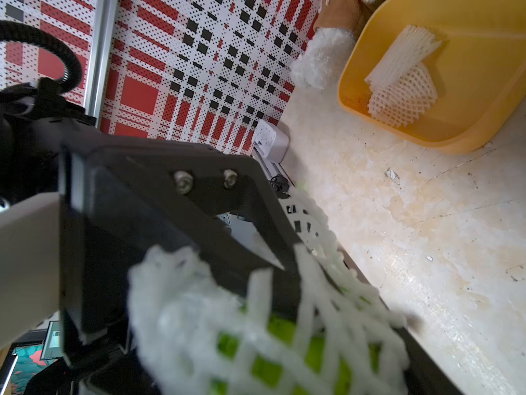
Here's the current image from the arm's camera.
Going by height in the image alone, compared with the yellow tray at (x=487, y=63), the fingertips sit lower.
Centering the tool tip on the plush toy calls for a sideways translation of 34 mm right.
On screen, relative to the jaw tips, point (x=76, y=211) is higher.
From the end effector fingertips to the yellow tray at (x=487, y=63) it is 365 mm.
